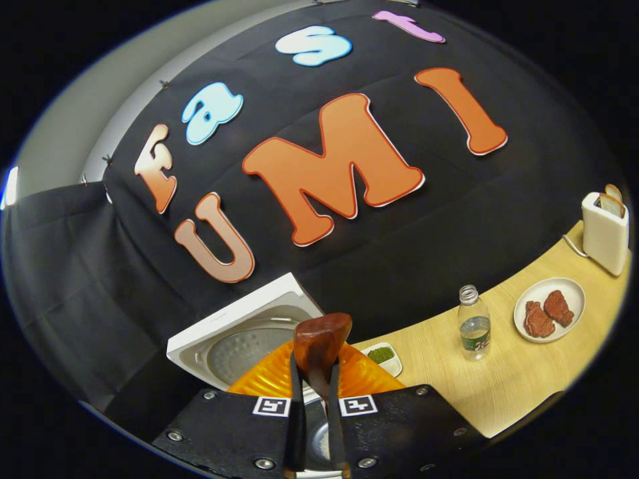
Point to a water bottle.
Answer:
(474, 322)

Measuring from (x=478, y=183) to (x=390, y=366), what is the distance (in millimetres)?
553

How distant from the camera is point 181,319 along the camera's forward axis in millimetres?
670

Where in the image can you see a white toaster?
(604, 232)

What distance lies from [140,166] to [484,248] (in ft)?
4.011

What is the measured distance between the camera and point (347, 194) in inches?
18.70

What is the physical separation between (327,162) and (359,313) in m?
0.472

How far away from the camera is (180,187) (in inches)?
22.34

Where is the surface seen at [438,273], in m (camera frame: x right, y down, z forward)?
(0.317, 0.101, 0.496)

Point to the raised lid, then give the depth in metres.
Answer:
(243, 329), 0.210 metres

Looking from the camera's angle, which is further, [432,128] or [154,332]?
[154,332]

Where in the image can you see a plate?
(570,293)

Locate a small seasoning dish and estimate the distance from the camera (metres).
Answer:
(383, 356), 0.459 metres

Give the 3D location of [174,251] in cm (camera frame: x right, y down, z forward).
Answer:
(-56.4, 4.8, 69.3)

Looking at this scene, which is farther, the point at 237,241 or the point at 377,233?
the point at 237,241

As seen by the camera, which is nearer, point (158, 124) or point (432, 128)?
point (432, 128)

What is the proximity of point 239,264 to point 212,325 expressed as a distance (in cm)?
44.0

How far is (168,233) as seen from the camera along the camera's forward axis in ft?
2.168

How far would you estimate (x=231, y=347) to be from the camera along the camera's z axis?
8.41 inches

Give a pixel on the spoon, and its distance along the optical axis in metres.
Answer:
(321, 336), 0.087 metres

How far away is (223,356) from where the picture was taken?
0.705 feet

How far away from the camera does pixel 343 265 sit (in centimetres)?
54.4

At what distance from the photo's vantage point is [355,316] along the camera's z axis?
59.5 cm
